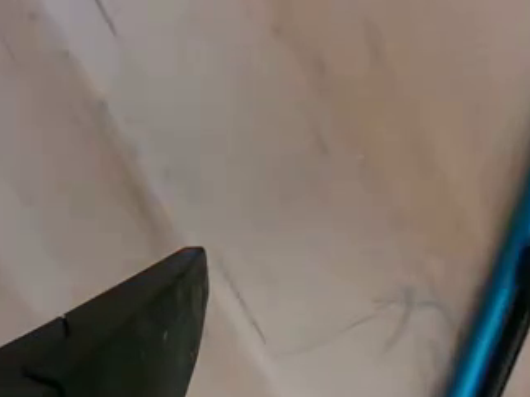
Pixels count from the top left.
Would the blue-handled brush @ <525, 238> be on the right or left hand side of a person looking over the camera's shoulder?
Right
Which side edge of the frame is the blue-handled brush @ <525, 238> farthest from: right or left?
Left
